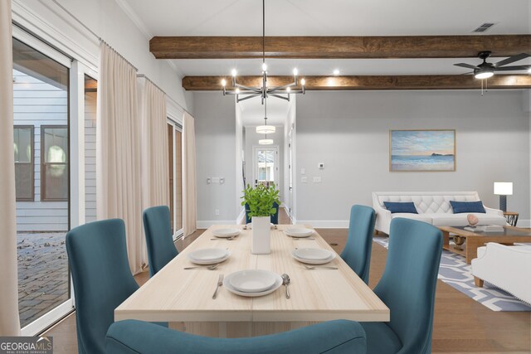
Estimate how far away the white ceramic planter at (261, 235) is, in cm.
152.6
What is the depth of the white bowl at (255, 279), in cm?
110.4
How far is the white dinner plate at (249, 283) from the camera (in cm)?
100.9
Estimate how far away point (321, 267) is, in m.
1.298
